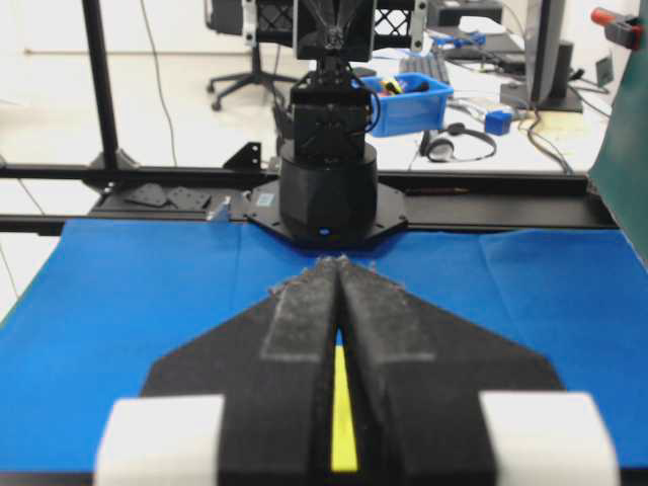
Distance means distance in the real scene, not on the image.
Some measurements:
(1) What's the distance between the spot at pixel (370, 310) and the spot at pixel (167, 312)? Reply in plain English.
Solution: Straight-line distance, the spot at pixel (370, 310) to the spot at pixel (167, 312): 528 millimeters.
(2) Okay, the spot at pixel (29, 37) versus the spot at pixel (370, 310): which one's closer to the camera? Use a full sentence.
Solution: Comparing how far the spot at pixel (29, 37) and the spot at pixel (370, 310) are from the camera, the nearer is the spot at pixel (370, 310).
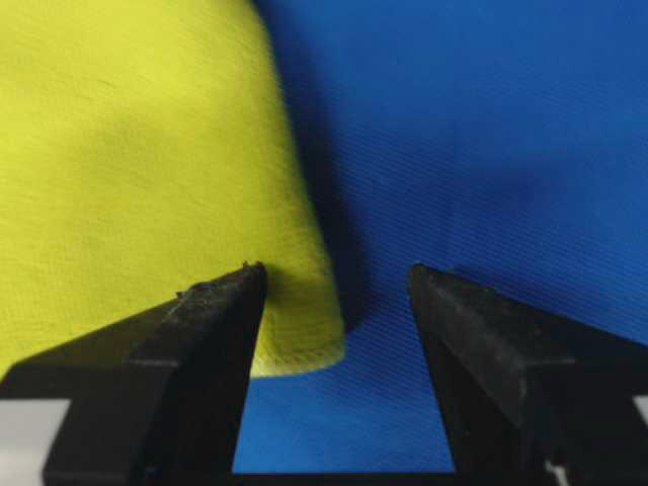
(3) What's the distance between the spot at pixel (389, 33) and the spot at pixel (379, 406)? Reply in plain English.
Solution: Straight-line distance, the spot at pixel (389, 33) to the spot at pixel (379, 406): 102 millimeters.
